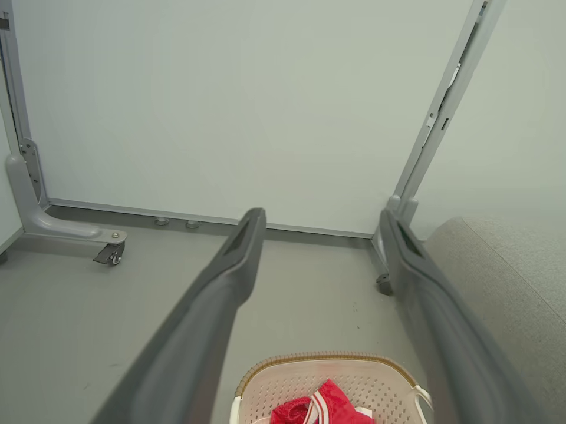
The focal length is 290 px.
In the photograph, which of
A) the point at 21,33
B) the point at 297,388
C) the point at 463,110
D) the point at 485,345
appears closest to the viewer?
the point at 485,345

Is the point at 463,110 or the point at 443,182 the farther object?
the point at 443,182

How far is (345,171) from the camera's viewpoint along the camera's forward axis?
2.662ft

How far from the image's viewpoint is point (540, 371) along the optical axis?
0.378 meters

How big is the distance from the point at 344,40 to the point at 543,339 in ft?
2.236

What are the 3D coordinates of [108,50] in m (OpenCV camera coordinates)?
(-0.363, -0.337, 0.615)

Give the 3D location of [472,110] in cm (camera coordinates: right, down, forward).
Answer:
(52.7, -28.4, 73.9)

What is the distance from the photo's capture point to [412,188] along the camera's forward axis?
0.859 metres

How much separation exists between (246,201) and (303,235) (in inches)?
10.30

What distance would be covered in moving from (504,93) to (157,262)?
1.041 meters

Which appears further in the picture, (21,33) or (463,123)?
(463,123)

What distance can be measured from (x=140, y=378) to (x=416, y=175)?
0.905m

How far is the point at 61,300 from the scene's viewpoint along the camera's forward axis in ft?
2.124

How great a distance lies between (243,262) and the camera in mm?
82

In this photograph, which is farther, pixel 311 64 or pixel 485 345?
pixel 311 64

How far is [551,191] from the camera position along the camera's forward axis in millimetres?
907

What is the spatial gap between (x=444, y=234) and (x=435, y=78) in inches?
15.77

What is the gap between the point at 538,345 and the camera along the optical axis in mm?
391

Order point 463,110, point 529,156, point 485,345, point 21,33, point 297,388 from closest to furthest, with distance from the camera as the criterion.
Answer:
point 485,345 → point 297,388 → point 21,33 → point 463,110 → point 529,156

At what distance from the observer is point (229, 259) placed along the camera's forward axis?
82 millimetres

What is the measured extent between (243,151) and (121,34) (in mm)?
347

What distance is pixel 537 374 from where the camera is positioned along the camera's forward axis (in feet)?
1.245

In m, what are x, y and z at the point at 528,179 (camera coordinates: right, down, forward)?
(0.824, -0.109, 0.872)
